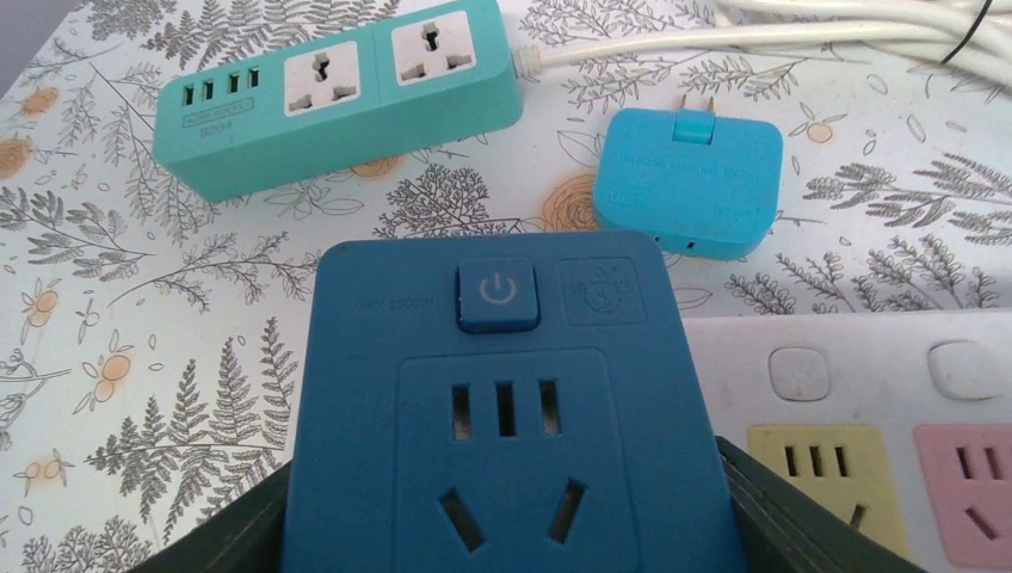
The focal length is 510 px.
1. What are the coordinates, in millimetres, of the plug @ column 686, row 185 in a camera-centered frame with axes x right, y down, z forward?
(65, -39, 187)
